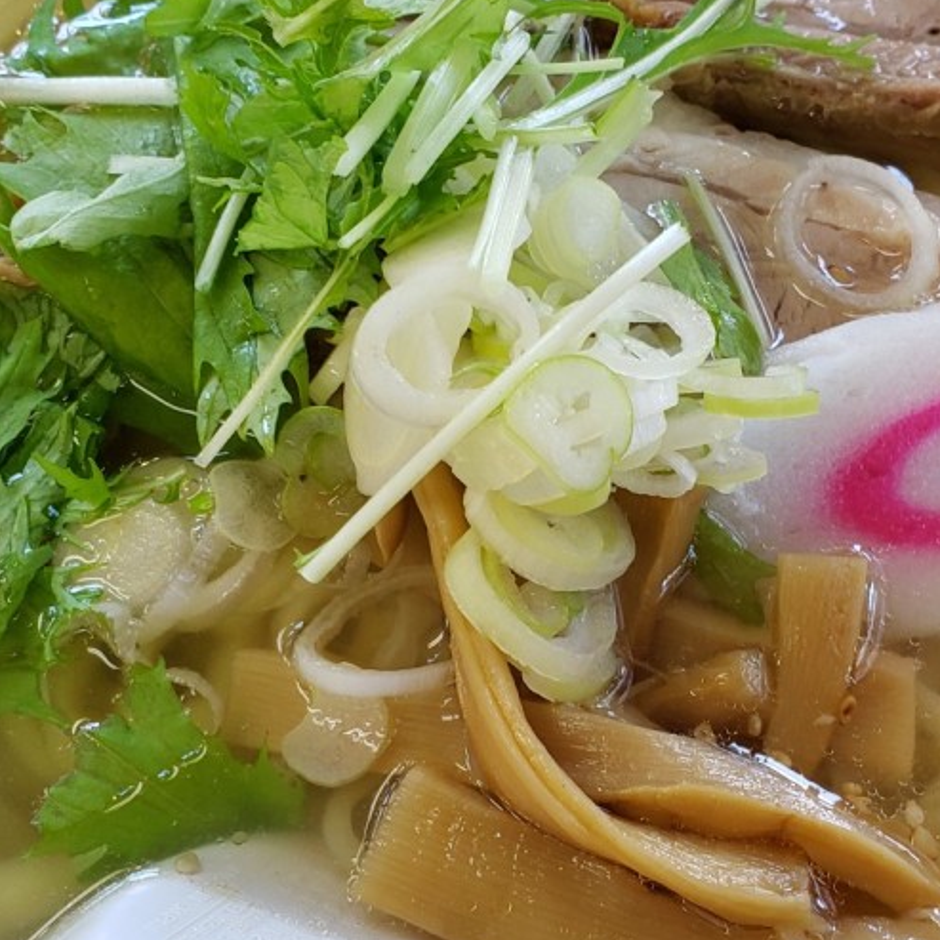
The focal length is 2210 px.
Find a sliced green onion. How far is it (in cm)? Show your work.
Pixel: (527, 633)
Opposite edges: (447, 559), (613, 683)
Span in pixels = sqrt((613 - 447)**2 + (683 - 559)**2) = 207 px
Real span ~ 1.8 cm
Depth = focal length * real span / span in pixels = 2210 * 1.8 / 207 = 19.2 cm
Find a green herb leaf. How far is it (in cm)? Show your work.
Pixel: (159, 786)
Opposite edges: (40, 803), (298, 778)
Span in pixels = sqrt((298 - 40)**2 + (803 - 778)**2) = 259 px
Real span ~ 2.4 cm
Depth = focal length * real span / span in pixels = 2210 * 2.4 / 259 = 20.5 cm
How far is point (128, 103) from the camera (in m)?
0.219
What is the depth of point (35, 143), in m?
0.215
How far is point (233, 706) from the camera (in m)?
0.206
